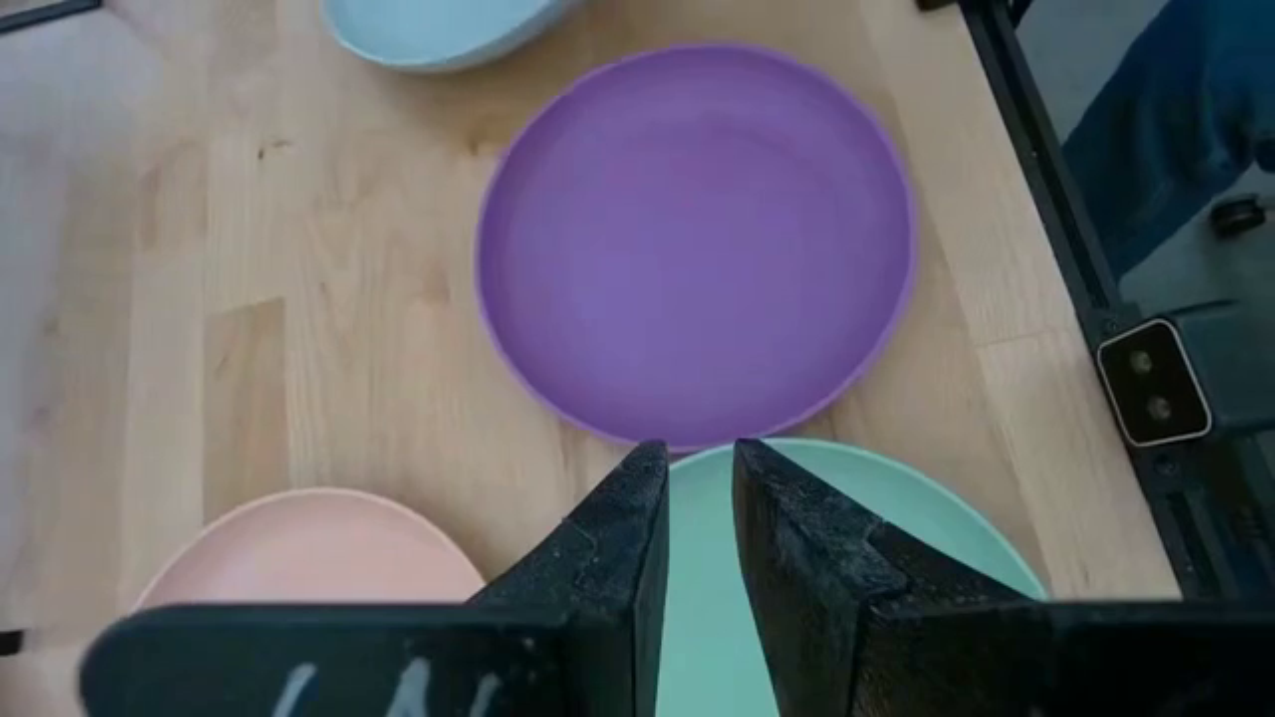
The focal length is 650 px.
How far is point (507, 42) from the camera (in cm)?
31.4
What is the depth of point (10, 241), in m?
0.383
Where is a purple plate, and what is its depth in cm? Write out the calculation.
Location: (698, 241)
Opposite edges: (481, 291), (911, 200)
Span in pixels = sqrt((911 - 481)**2 + (291 - 200)**2) = 440 px
Physical span ~ 19.4 cm
Depth = focal length * physical span / span in pixels = 650 * 19.4 / 440 = 28.7 cm
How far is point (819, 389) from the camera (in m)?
0.266
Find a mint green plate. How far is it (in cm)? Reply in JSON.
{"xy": [714, 680], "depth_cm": 25.7}
